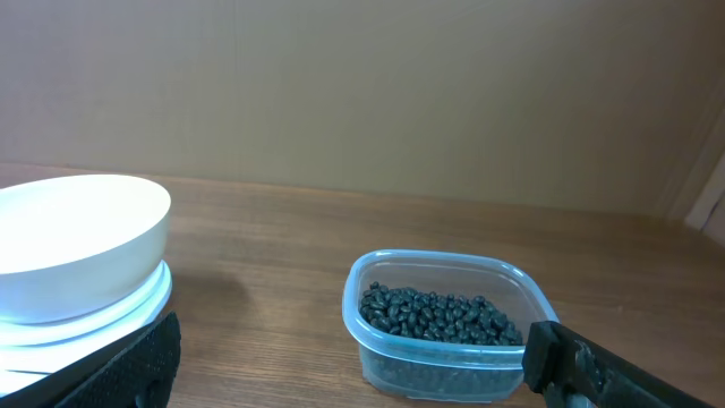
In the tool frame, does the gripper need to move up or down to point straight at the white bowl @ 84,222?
down
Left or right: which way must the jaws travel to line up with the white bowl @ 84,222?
left
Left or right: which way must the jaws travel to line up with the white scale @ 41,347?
left
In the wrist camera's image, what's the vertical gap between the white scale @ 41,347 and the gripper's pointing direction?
down by 14.0 centimeters
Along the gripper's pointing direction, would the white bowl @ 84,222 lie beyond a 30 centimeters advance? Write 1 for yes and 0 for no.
0
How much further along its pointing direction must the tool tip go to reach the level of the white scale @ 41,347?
13.0 centimeters
